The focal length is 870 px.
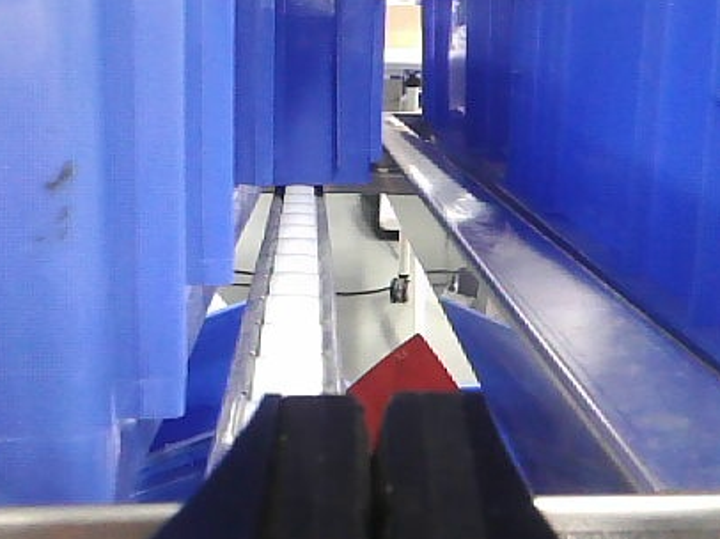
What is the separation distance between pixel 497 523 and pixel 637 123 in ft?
0.98

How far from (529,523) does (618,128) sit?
0.32 metres

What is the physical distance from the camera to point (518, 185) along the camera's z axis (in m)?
0.53

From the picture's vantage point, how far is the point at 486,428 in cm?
10.1

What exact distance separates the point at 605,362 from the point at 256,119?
12.29 inches

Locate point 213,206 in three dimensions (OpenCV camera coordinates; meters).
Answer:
(-0.056, -0.024, 0.330)

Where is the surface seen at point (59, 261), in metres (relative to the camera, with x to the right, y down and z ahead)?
(-0.065, -0.002, 0.186)

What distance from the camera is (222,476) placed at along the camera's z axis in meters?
0.09

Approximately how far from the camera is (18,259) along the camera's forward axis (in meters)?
0.18

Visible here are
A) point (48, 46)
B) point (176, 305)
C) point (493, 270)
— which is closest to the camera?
point (48, 46)

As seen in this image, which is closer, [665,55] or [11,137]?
[11,137]

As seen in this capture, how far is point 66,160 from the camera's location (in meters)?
0.18

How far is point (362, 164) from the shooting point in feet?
2.23

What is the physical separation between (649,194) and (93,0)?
0.794ft

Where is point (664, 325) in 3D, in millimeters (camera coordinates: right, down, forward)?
(113, 21, 326)

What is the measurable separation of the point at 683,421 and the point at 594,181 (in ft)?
0.60

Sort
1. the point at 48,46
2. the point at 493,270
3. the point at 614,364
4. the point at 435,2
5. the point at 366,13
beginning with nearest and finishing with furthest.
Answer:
the point at 48,46 → the point at 614,364 → the point at 493,270 → the point at 366,13 → the point at 435,2

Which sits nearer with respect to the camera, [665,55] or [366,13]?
[665,55]

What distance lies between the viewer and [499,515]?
8.5 cm

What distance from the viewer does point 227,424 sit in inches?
9.66

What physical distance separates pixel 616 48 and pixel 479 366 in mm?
155

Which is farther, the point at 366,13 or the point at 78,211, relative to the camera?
the point at 366,13

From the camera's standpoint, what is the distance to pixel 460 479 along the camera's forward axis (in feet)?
0.30
